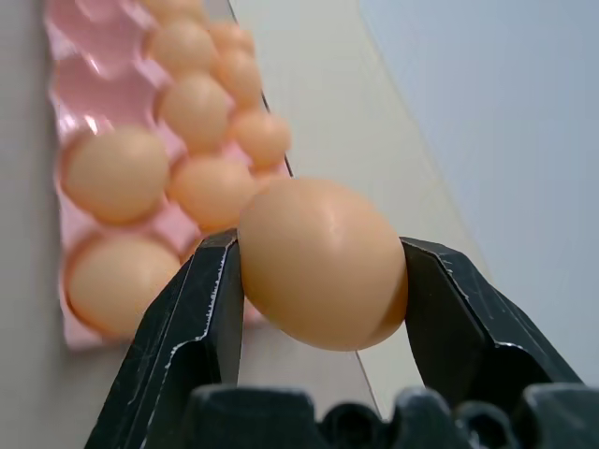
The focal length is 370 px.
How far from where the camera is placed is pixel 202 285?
0.070 m

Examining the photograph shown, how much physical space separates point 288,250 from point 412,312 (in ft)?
0.108

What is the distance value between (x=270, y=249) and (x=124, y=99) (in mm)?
161

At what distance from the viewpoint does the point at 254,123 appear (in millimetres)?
245

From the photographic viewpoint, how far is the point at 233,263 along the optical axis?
85mm

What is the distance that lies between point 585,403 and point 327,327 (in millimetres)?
47

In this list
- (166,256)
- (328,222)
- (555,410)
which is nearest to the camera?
(555,410)

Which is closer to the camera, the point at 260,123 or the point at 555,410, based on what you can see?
the point at 555,410

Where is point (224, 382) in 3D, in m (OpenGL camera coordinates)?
(-0.012, -0.028, -0.065)

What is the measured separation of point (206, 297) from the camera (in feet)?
0.218

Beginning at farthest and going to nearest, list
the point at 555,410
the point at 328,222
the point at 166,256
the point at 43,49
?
1. the point at 43,49
2. the point at 166,256
3. the point at 328,222
4. the point at 555,410

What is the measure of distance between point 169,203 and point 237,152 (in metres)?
0.064

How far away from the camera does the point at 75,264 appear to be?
0.146 metres

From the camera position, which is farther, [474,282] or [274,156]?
[274,156]

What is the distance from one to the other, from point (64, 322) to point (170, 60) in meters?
0.156

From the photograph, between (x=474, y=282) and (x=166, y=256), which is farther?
(x=166, y=256)

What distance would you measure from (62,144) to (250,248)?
0.118m

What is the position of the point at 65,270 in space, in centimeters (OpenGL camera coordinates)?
(-9.0, -1.9, -14.4)

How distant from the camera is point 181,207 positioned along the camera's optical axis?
0.186 metres

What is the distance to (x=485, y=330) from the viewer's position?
61mm

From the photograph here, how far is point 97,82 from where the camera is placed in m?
0.183

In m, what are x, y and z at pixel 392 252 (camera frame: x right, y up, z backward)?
(0.023, -0.007, -0.088)

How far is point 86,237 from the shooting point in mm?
151
